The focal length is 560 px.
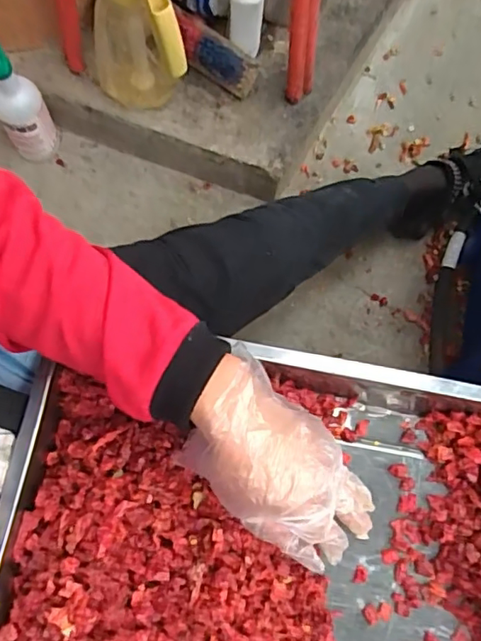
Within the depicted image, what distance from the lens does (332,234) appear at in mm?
719

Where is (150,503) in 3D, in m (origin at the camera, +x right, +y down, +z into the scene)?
(-0.068, 0.138, 0.409)

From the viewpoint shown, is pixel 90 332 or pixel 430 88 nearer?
pixel 90 332

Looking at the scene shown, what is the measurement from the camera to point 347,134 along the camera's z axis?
0.98 m

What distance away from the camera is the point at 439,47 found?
102.3cm

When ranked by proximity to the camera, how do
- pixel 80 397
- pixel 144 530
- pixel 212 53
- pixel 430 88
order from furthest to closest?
pixel 430 88 → pixel 212 53 → pixel 80 397 → pixel 144 530

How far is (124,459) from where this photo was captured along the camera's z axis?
41.8 centimetres

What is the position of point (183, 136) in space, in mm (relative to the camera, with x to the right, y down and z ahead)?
(-87, -278, 864)

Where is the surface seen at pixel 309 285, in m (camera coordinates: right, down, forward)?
(0.112, -0.056, 0.918)

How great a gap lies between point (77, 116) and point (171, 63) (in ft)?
0.77

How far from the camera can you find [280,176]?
0.87m

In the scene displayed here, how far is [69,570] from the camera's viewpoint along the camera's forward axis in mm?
386

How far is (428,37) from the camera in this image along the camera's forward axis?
3.347 feet

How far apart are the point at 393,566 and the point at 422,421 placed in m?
0.12

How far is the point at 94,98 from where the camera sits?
88.5 centimetres

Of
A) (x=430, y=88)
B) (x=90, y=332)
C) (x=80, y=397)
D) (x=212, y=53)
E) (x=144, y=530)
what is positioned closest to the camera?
(x=90, y=332)

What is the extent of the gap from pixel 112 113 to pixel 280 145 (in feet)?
0.87

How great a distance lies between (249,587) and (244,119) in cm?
70.3

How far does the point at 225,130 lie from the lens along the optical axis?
875mm

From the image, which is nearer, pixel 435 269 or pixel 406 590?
pixel 406 590

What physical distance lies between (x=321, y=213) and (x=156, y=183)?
334mm

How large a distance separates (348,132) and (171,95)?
1.025ft

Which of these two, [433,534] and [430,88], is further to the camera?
[430,88]
